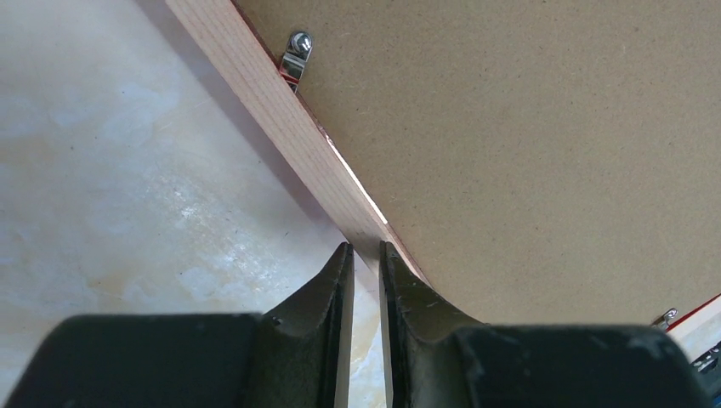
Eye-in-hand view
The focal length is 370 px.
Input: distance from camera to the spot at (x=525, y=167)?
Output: 17.0cm
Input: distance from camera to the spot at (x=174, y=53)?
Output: 12.4cm
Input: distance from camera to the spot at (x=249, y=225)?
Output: 15.3cm
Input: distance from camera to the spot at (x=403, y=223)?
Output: 16.6cm
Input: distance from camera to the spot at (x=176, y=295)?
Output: 15.6cm
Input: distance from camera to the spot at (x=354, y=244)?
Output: 14.6cm
